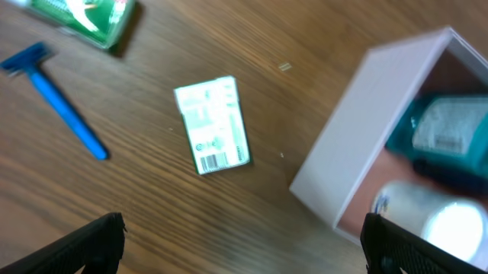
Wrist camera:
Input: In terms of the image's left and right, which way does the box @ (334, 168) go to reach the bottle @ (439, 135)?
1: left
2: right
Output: 2: right
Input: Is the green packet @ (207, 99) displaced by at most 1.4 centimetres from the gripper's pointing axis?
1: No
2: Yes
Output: 1: No
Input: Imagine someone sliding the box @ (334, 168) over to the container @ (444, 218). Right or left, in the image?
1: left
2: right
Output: 2: right
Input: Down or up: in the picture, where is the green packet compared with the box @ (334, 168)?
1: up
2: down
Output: 1: up
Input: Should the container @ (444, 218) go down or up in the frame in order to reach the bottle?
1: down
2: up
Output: 2: up
